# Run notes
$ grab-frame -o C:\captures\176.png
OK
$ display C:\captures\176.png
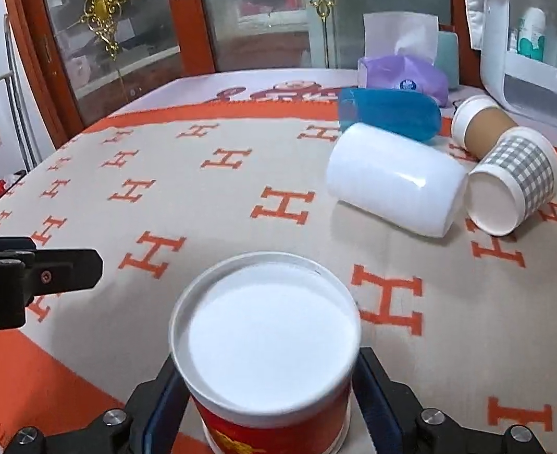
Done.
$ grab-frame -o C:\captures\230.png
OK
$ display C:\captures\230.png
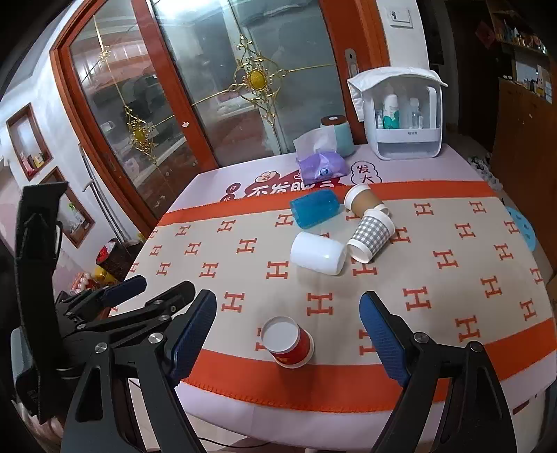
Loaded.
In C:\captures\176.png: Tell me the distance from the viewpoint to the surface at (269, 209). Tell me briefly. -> 26.4cm from the camera.
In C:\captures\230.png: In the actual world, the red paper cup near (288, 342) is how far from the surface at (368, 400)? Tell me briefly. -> That's roughly 15.8cm.
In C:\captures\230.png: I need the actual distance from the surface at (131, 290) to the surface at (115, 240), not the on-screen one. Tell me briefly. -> Roughly 156.3cm in a straight line.
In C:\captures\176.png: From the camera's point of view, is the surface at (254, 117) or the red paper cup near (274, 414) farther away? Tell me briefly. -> That's the surface at (254, 117).
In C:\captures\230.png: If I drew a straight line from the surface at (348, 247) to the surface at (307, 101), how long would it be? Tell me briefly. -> Approximately 63.7cm.
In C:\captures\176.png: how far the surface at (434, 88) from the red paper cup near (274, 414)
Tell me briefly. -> Just about 51.6cm.
